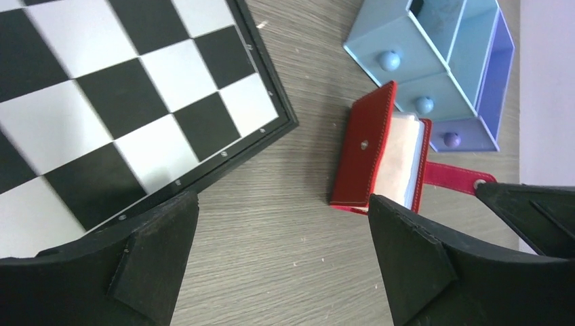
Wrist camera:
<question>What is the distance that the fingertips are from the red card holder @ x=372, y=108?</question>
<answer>14.5 centimeters</answer>
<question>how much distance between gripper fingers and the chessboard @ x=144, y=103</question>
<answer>9.6 centimeters</answer>
